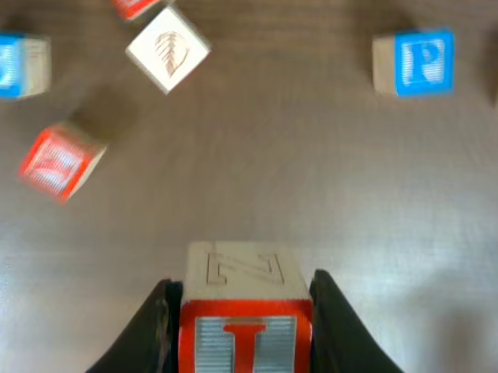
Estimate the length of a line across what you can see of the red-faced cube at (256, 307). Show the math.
True size ≈ 2.8 cm
Edges: (181, 307), (311, 307)
Size in the image = 311 − 181 = 130 px
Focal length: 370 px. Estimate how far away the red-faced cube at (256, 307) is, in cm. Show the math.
Distance = focal length × true size / size in the image = 370 × 2.8 / 130 = 8.0 cm
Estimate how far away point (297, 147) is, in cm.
23.7
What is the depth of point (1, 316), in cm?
26.5
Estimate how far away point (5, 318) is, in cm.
26.6
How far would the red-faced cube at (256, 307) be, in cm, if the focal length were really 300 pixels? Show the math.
Distance = focal length × true size / size in the image = 300 × 2.8 / 130 = 6.5 cm
